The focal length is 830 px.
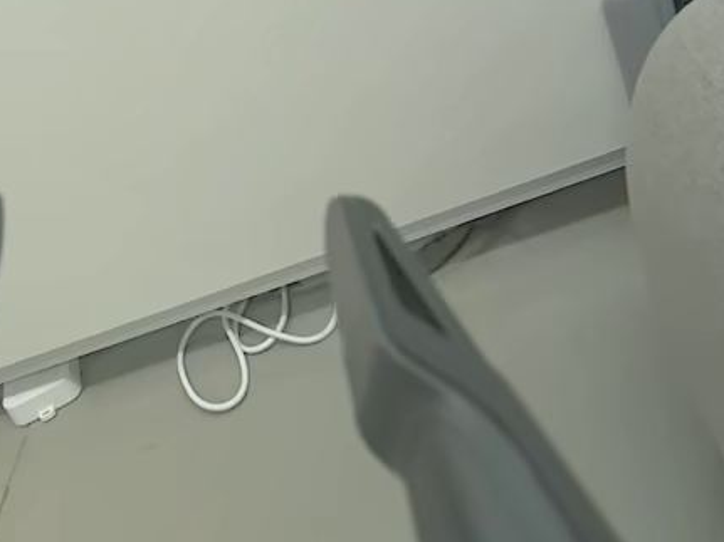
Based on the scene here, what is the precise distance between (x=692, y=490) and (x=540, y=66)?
36.1cm

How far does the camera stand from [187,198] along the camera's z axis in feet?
2.65

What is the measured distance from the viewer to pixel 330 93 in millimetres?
757

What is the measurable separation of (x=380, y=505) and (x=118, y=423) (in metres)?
0.33

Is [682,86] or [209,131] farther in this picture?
[209,131]

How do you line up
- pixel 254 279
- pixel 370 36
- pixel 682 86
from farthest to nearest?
pixel 254 279, pixel 370 36, pixel 682 86

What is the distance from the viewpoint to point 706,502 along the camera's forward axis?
0.65m

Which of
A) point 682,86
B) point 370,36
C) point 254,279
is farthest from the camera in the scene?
point 254,279

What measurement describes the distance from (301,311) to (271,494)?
0.23 m

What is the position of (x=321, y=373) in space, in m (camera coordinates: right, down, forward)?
(-0.045, 0.103, 0.855)

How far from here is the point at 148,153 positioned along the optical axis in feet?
2.53

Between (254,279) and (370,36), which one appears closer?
(370,36)

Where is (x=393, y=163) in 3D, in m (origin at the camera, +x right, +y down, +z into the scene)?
(0.028, -0.103, 0.811)

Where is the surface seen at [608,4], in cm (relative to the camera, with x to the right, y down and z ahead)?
(20.6, -22.9, 74.1)

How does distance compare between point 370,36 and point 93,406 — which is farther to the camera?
point 93,406

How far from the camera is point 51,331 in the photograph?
2.910ft

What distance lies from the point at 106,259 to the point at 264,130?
0.23m

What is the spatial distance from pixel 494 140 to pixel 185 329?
0.42 meters

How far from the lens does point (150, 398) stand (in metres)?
0.91

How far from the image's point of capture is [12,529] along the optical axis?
2.726ft

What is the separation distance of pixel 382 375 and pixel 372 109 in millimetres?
707

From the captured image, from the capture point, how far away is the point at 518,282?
86.8 cm

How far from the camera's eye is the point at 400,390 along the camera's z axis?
0.272 ft
